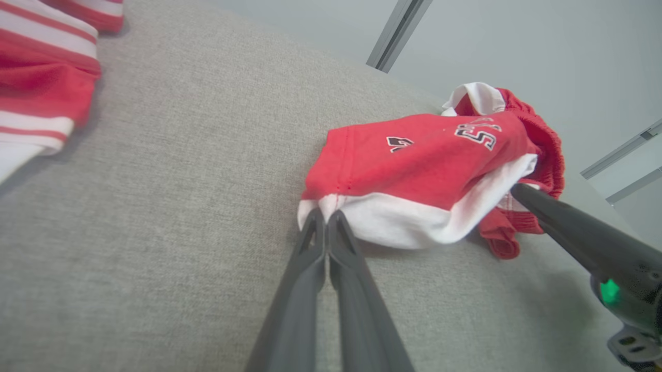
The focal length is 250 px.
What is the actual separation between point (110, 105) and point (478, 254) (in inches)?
9.39

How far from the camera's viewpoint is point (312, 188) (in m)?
0.103

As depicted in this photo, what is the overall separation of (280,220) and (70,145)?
0.099 m

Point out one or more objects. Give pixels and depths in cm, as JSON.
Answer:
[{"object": "shorts", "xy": [430, 160], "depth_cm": 11.4}]

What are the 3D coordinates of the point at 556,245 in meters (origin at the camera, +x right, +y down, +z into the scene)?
(0.207, 0.059, 0.226)

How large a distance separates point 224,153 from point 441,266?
0.143 meters

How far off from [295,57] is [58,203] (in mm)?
219

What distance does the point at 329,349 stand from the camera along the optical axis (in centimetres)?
10.7

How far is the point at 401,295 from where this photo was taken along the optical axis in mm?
134

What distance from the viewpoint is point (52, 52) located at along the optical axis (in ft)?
0.348

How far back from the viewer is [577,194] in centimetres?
39.4

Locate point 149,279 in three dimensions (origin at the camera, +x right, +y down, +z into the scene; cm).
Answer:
(-6.8, 3.7, 9.4)

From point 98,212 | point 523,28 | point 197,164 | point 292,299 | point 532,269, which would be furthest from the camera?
point 523,28

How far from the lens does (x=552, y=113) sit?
30.35 inches

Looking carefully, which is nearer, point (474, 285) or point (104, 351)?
point (104, 351)

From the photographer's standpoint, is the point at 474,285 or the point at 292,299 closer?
the point at 292,299

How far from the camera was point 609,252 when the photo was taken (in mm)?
124

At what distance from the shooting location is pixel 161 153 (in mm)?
124
